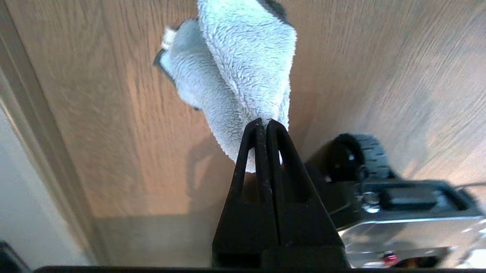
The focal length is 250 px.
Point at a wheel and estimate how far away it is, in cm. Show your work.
Pixel: (357, 150)
Edges: (326, 158), (385, 154)
Size in pixels = sqrt((385 - 326)^2 + (158 - 154)^2) = 59 px
Actual size: about 12.4 cm
Depth = focal length * actual size / size in pixels = 250 * 12.4 / 59 = 52.5 cm
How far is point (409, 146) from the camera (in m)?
0.612
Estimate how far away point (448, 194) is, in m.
0.419
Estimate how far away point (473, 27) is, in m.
0.444
